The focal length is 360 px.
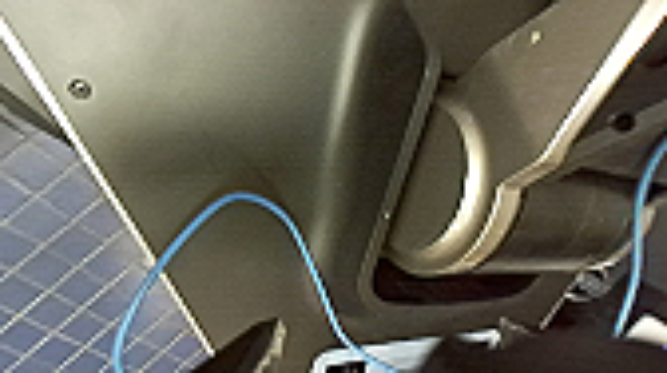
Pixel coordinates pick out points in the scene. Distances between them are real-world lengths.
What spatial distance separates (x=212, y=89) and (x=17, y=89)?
0.095 m

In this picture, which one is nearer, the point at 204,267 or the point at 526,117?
the point at 526,117

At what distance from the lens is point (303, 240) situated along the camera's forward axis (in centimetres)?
25.4

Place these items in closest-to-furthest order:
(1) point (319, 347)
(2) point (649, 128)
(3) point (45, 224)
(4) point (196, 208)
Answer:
(2) point (649, 128)
(4) point (196, 208)
(1) point (319, 347)
(3) point (45, 224)

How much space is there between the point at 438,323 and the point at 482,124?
0.218 m

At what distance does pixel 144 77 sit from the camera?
189 mm

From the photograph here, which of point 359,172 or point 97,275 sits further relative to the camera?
point 97,275

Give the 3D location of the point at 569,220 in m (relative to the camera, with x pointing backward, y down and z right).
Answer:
(-0.217, 0.015, 0.148)

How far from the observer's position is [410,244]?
23.0 centimetres

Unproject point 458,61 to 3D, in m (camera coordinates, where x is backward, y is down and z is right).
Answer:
(-0.303, -0.115, 0.111)

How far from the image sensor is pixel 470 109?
0.201m

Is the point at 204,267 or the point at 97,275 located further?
the point at 97,275

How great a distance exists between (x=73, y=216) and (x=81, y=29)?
0.407 metres

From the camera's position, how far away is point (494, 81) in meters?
0.188

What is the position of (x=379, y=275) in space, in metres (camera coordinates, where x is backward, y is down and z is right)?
(-0.294, 0.066, 0.042)

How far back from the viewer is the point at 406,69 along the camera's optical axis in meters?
0.216

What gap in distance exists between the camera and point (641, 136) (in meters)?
0.155

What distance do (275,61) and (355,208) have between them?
0.357ft

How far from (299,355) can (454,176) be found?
185 mm

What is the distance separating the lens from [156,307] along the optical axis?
0.588 metres

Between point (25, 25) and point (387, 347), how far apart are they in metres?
0.328

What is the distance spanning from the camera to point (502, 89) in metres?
0.184

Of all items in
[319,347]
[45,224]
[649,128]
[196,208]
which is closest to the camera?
[649,128]
